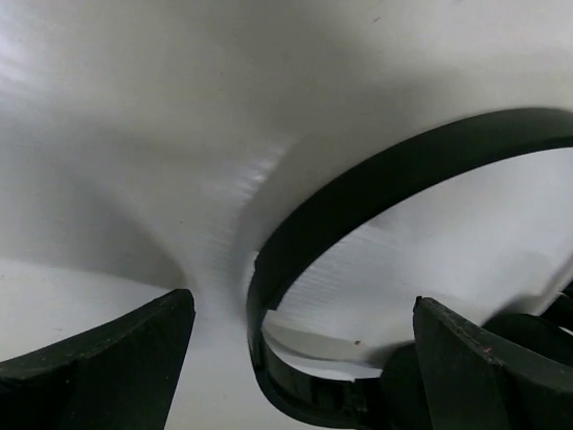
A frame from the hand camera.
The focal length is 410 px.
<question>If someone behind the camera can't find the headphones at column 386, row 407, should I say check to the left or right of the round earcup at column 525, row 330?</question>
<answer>left</answer>
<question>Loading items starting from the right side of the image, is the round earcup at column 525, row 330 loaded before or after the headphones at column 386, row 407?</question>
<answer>before</answer>
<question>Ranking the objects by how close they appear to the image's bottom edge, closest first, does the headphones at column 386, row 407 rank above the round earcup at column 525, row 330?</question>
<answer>yes</answer>
